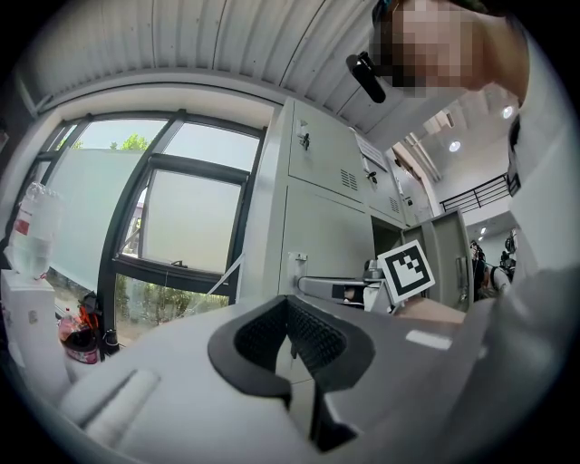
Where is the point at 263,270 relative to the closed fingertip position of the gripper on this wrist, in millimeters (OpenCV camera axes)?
(-50, 18, 122)

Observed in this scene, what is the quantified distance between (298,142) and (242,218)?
2.470ft

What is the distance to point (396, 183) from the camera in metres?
0.59

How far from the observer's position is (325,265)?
284 millimetres

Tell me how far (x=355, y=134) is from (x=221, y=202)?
1.01 m

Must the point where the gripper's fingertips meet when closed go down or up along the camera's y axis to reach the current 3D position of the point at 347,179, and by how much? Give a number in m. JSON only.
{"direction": "up", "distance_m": 0.213}

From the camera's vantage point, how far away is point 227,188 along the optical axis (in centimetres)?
106.3

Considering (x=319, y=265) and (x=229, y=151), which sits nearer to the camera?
(x=319, y=265)

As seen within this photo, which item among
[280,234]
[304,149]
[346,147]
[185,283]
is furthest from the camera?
[185,283]

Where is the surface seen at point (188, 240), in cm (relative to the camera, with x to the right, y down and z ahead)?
(-71.4, 7.8, 87.4)

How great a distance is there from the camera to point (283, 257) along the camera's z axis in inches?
9.92

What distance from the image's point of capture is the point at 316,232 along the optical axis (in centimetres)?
29.8

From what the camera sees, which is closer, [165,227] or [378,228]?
[378,228]

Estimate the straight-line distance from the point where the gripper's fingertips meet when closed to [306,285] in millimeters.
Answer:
109

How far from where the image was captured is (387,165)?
2.003 feet

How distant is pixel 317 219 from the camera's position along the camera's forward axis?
30.8 cm

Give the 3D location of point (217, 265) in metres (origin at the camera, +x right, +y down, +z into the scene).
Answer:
(-0.503, 0.260, 0.907)

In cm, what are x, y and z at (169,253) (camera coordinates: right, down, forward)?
(-84.2, 16.8, 80.3)

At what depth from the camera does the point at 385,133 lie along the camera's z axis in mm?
1214

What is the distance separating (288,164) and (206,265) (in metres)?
0.91

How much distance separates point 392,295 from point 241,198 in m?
1.08

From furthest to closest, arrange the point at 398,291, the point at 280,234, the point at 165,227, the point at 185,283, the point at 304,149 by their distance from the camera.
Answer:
the point at 165,227
the point at 185,283
the point at 304,149
the point at 280,234
the point at 398,291

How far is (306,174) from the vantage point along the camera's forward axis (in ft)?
1.10

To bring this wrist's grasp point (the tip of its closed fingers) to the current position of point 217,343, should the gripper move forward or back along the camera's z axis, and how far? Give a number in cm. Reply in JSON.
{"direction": "back", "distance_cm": 6.5}

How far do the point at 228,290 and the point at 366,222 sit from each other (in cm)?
84.6

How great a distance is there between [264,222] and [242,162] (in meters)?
1.12

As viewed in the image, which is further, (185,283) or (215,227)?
(215,227)
